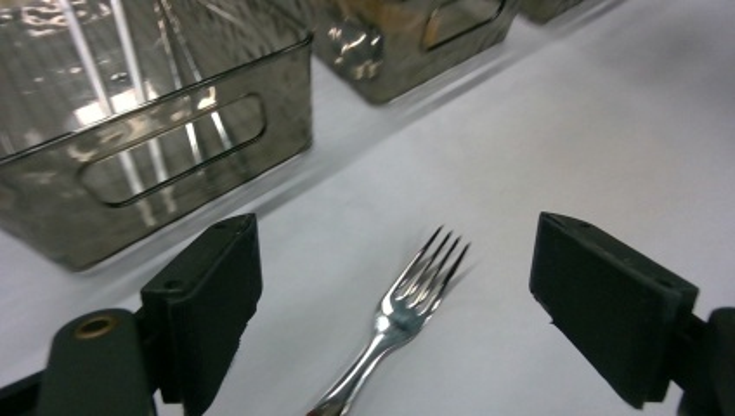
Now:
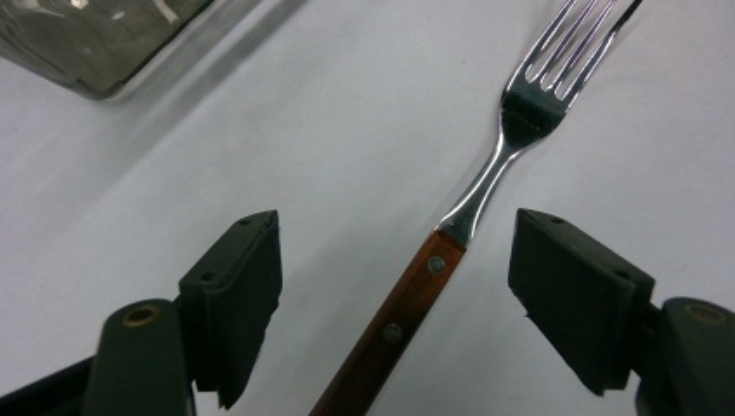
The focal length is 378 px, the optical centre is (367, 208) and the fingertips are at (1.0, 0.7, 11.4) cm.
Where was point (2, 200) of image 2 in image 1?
out of view
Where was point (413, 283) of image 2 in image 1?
out of view
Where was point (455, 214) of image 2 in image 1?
[338, 392]
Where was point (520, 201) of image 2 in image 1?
[387, 392]
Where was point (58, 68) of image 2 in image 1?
[53, 248]
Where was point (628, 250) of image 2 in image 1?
out of view
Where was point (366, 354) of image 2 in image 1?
out of view
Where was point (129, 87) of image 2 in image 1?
[101, 265]
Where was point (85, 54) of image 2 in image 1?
[78, 241]
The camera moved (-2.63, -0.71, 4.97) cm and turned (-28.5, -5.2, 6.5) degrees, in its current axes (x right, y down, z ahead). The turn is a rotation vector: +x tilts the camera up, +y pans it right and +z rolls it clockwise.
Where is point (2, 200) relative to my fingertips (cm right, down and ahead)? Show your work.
Match in image 1: out of view, so can't triangulate
Depth by eye ≈ 14.2 cm
Right of the camera ≈ -13.9 cm
Down from the camera ≈ -0.3 cm
Offset = (right, down, depth) - fingertips = (-13.9, -0.3, 14.2) - (1.0, 0.7, 11.4) = (-14.9, -1.0, 2.8) cm
Would closing now pinch that exact spot? no
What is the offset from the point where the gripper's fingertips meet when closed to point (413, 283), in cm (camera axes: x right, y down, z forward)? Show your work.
Match in image 1: out of view, so can't triangulate
Depth by eye ≈ 12.8 cm
Right of the camera = (x - centre x) × depth / focal length = (413 - 367) × 12.8 / 378 = 1.6 cm
Down from the camera = (y - centre y) × depth / focal length = (283 - 208) × 12.8 / 378 = 2.5 cm
Offset = (right, down, depth) - fingertips = (1.6, 2.5, 12.8) - (1.0, 0.7, 11.4) = (0.6, 1.8, 1.4) cm
Would closing now pinch that exact spot? no
